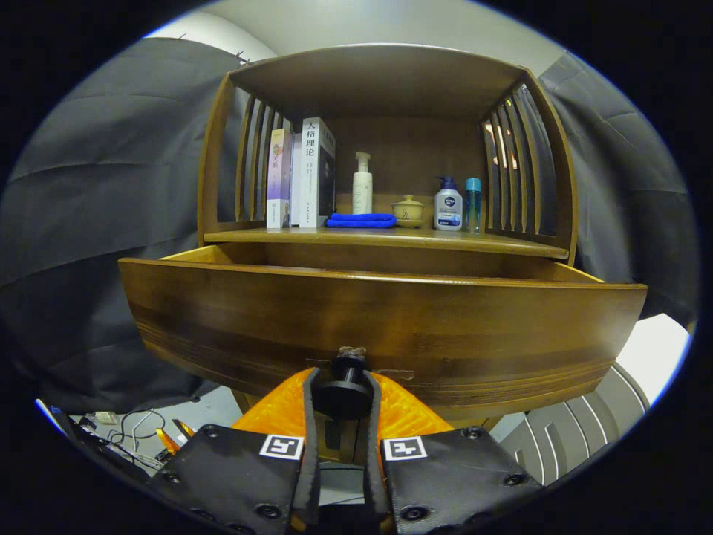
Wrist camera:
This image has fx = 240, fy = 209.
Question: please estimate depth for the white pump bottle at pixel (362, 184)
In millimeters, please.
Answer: about 507 millimeters

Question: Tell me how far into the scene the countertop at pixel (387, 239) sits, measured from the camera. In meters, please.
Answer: about 0.30 meters

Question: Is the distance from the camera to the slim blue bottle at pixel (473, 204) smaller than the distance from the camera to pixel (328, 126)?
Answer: yes

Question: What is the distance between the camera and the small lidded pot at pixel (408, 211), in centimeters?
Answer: about 51 centimeters

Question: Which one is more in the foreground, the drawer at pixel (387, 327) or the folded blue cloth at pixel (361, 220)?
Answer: the drawer

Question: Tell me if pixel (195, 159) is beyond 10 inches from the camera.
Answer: yes

